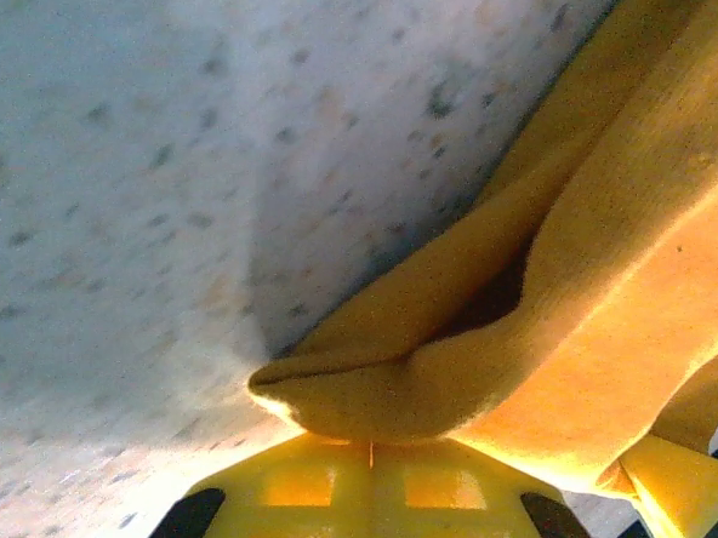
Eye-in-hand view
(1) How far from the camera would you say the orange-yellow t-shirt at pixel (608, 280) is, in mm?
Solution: 70 mm
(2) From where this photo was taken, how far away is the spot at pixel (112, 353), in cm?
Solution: 6.4 cm
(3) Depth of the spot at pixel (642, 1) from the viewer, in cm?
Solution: 6.8 cm
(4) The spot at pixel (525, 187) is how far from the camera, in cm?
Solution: 7.4 cm
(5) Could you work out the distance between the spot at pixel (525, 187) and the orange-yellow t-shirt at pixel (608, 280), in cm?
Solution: 1.9 cm
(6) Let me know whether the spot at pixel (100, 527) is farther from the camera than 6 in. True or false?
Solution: false
